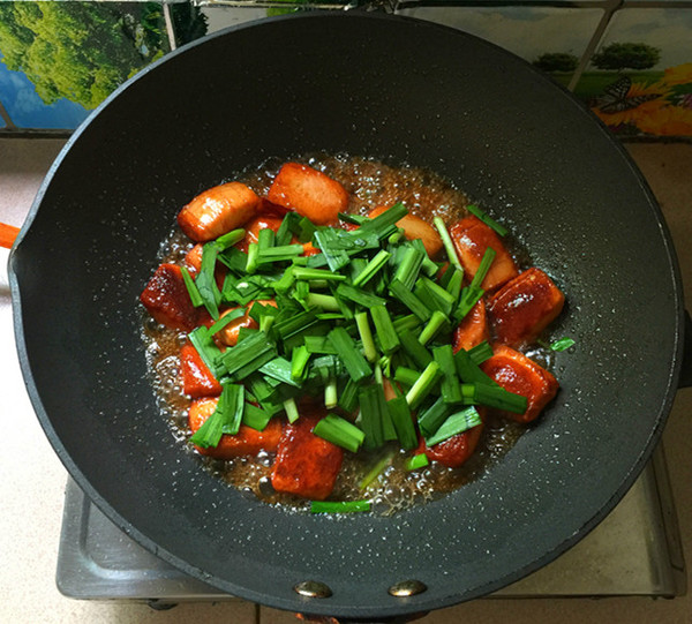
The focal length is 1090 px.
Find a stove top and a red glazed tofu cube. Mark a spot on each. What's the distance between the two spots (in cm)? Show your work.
Stove top: pixel (578, 571), depth ≈ 54.7 cm
Red glazed tofu cube: pixel (237, 441), depth ≈ 54.1 cm
Gap in the image plane ≈ 18.4 cm
Depth gap = 54.7 − 54.1 = 0.6 cm
Straight-line distance = √(gap in the image plane² + depth gap²) = √(18.4² + 0.6²) = 18.4 cm
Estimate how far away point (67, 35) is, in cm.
57.5
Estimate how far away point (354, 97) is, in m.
0.587
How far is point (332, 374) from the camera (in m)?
0.539
